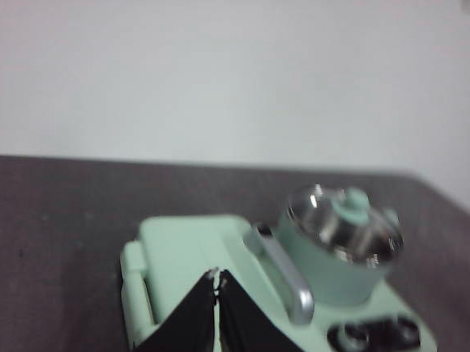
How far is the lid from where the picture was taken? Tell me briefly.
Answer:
The estimated depth of the lid from the camera is 48.3 centimetres.
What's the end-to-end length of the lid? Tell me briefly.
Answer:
Judging from the image, the lid is about 14.8 centimetres long.
